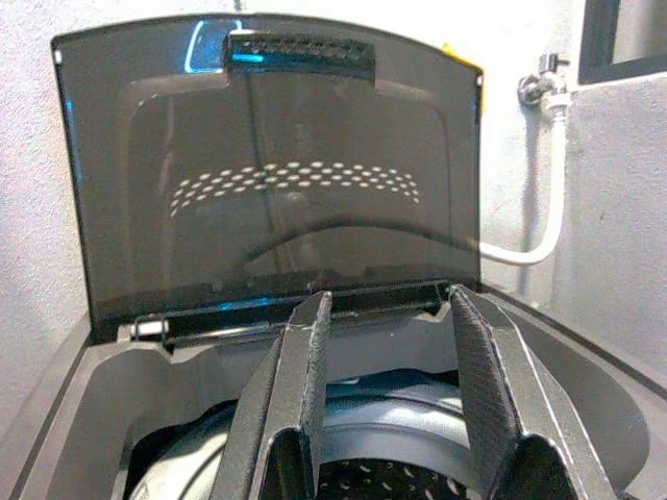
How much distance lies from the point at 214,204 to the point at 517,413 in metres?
0.405

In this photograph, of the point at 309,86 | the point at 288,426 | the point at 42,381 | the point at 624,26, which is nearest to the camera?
the point at 288,426

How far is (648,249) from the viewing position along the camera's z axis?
2.204 feet

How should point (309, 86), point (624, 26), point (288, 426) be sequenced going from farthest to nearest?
1. point (624, 26)
2. point (309, 86)
3. point (288, 426)

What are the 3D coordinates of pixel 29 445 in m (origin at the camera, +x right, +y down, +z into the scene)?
(-0.194, 0.124, 0.267)

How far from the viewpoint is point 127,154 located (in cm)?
39.9

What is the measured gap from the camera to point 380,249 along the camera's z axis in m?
0.508

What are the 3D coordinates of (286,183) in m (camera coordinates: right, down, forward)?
(-0.055, -0.070, 0.459)

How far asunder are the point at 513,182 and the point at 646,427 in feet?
1.797

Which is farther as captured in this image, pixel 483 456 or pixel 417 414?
pixel 417 414

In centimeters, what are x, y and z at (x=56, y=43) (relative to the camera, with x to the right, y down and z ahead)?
(-24.4, -17.9, 36.8)

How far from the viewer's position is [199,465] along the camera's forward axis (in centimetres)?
42.8

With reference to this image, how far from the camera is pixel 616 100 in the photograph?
0.720m

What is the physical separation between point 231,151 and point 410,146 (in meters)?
0.202

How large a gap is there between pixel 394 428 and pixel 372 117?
373 mm

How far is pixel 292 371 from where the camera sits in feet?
0.259

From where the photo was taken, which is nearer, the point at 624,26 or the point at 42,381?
the point at 42,381

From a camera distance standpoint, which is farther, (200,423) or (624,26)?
(624,26)

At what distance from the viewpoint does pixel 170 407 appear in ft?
1.360

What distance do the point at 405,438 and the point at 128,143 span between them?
45.1 cm

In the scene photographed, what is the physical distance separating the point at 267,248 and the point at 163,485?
249 mm

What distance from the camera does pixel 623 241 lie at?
709mm

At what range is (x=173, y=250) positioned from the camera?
43.1 cm
